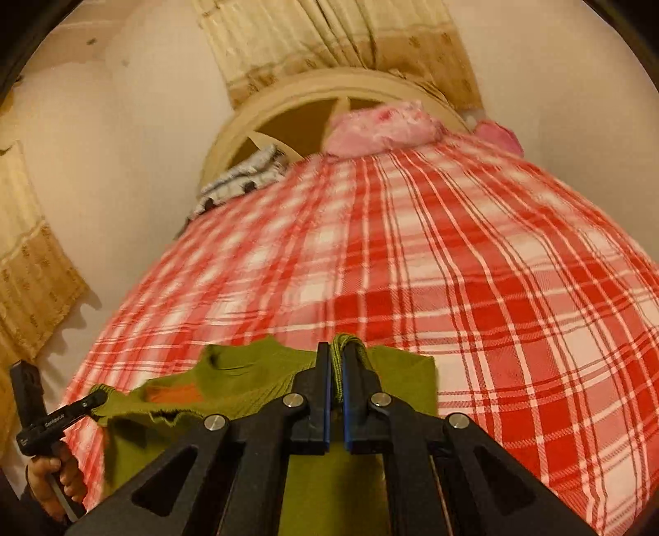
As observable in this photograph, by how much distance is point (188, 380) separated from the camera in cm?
30.6

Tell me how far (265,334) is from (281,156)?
4.317ft

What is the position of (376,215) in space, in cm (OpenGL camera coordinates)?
(9.4, 14.4, -50.9)

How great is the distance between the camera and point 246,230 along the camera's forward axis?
2.412 feet

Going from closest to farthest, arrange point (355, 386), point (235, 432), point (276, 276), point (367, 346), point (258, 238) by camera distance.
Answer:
point (235, 432), point (355, 386), point (367, 346), point (276, 276), point (258, 238)

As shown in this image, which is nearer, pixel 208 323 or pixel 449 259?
pixel 449 259

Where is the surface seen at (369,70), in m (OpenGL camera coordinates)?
(0.210, 1.179, -1.009)

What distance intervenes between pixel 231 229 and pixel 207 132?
111.9cm

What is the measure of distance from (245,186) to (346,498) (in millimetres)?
1353

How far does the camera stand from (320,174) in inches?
38.05

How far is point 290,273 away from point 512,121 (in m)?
1.71

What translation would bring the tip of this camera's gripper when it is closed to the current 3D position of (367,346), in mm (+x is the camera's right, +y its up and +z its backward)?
(38, -31, -139)

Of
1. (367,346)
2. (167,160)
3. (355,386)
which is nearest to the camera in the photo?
(355,386)

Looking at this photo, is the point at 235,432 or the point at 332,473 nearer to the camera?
the point at 235,432

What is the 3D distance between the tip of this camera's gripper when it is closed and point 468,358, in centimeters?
16.3

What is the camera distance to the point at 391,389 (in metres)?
0.20

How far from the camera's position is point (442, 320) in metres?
0.26

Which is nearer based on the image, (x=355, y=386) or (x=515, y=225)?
(x=355, y=386)

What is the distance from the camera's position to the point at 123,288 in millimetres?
1369

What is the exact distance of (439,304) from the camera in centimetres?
27.4

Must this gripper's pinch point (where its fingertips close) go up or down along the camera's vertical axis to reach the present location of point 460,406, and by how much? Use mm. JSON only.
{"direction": "down", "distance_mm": 71}

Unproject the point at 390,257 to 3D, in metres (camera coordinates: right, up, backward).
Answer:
(0.091, 0.042, -0.383)

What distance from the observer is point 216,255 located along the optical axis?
67.5 cm

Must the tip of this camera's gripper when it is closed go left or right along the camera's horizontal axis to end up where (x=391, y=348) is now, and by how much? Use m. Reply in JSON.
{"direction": "right", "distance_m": 0.058}

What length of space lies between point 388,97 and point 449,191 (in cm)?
101.4

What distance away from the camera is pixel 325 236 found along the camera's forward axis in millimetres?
512

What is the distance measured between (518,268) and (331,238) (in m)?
0.34
